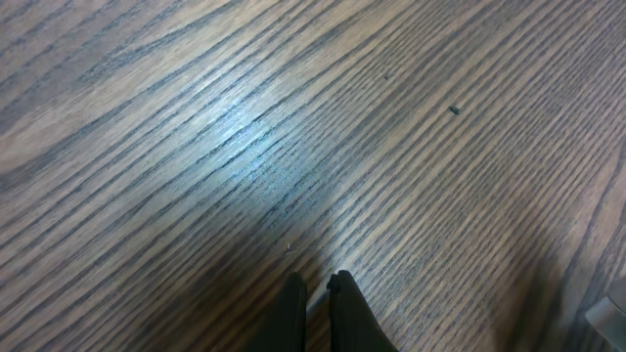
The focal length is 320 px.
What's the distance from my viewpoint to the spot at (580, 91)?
I'd estimate 0.142 m.

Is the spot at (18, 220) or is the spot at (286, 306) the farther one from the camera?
Looks like the spot at (18, 220).

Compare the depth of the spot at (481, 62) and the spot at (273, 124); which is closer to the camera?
The spot at (273, 124) is closer.

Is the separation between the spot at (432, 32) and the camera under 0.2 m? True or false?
true

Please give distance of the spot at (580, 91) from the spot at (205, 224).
Roughly 0.169 m.

